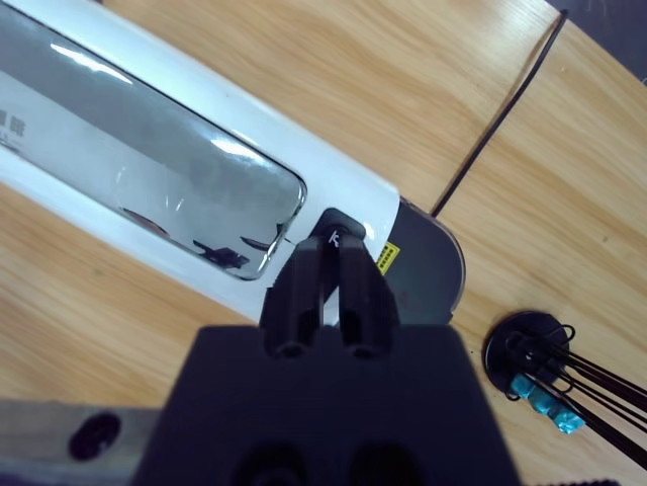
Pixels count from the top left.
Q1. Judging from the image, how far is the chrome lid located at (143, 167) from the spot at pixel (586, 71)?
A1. around 46.9 cm

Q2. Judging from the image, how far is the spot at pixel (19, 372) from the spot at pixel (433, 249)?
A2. around 47.6 cm

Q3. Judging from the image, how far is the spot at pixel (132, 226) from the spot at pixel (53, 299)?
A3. around 31.6 cm

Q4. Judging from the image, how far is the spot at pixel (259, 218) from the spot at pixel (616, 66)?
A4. around 47.7 cm

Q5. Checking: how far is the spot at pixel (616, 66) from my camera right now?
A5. around 34.0 cm

